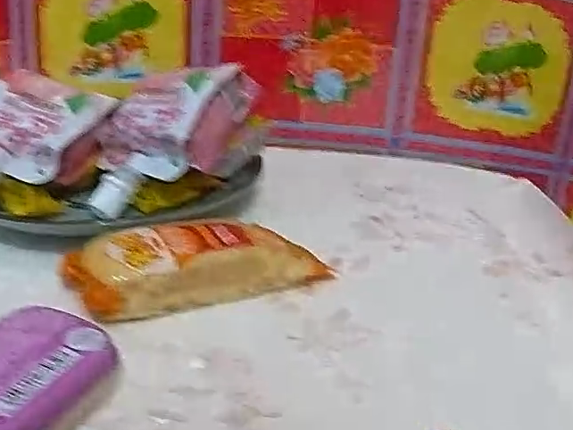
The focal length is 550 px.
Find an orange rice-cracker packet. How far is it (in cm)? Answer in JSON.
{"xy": [152, 271], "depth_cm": 19.4}
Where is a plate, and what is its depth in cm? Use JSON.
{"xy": [78, 223], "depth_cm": 23.5}
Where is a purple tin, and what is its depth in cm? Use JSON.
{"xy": [8, 388], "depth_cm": 14.2}
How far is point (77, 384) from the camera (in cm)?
15.2
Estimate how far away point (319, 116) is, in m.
0.392
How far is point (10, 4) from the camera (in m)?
0.355
